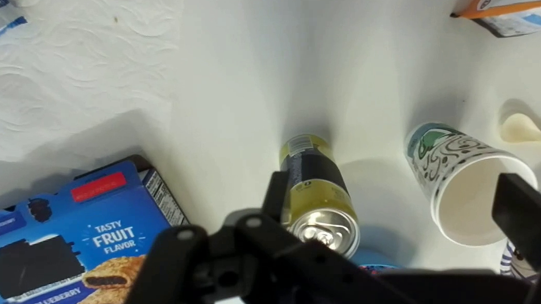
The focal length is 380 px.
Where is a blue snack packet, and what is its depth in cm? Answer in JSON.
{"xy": [5, 17], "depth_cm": 30.5}
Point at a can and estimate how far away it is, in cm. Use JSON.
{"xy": [320, 218], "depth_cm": 27.3}
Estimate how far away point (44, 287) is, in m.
0.378
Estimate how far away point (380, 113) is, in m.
0.399
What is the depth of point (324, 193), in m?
0.285
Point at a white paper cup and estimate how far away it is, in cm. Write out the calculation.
Location: (458, 165)
Opposite edges: (441, 231), (481, 141)
Size in the image = sqrt((481 - 441)^2 + (231 - 141)^2) = 98 px
True size: about 8.3 cm
Depth = focal length * true size / size in the image = 380 * 8.3 / 98 = 32.2 cm
